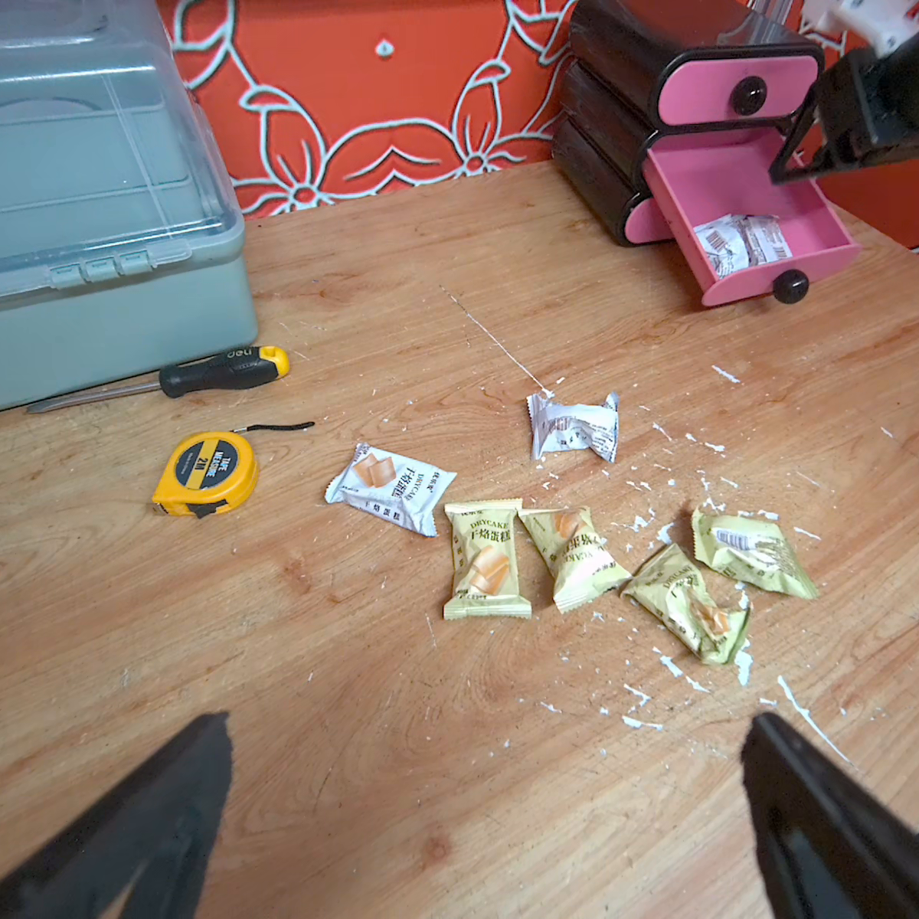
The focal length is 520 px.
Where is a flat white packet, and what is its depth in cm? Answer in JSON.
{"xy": [394, 488], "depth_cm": 36.2}
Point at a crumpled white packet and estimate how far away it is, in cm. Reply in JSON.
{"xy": [573, 426], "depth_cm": 40.8}
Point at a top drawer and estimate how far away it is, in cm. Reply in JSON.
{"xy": [692, 86], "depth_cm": 48.4}
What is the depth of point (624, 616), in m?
0.33
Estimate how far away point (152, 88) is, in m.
0.31
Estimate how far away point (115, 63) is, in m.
0.30
